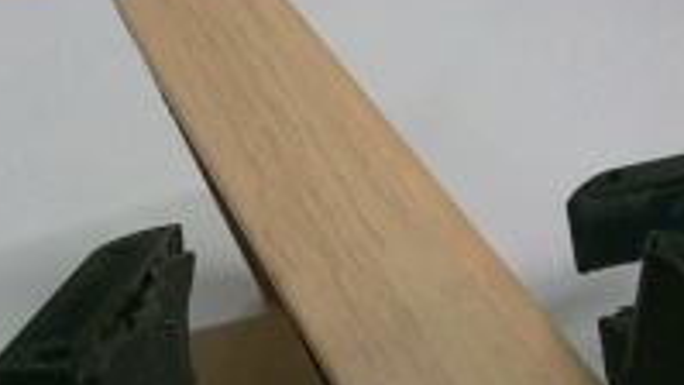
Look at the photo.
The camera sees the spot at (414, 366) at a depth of 95 mm.
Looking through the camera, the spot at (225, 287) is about 245 mm away.
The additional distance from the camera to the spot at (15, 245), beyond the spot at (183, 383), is 147 mm.
